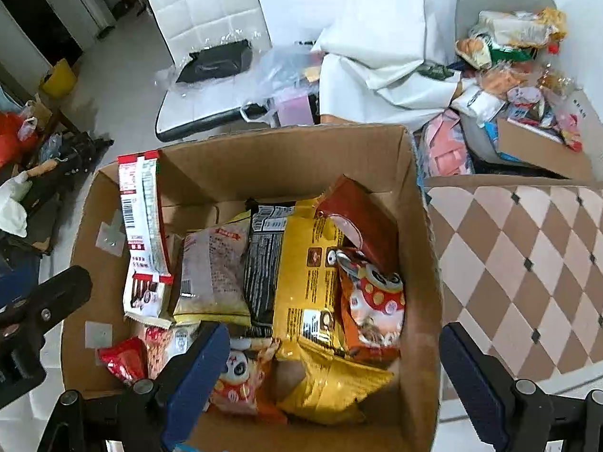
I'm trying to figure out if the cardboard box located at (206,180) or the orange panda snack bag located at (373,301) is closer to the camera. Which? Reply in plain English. Of the cardboard box located at (206,180) and the orange panda snack bag located at (373,301), nearest the camera position is the orange panda snack bag.
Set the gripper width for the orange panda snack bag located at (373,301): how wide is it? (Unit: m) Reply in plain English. The estimated width of the orange panda snack bag located at (373,301) is 0.057 m.
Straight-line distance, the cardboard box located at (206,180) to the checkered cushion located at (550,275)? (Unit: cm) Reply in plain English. Between the cardboard box located at (206,180) and the checkered cushion located at (550,275), the distance is 41.4 cm.
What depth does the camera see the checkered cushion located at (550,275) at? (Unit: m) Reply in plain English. The range from the camera to the checkered cushion located at (550,275) is 0.284 m.
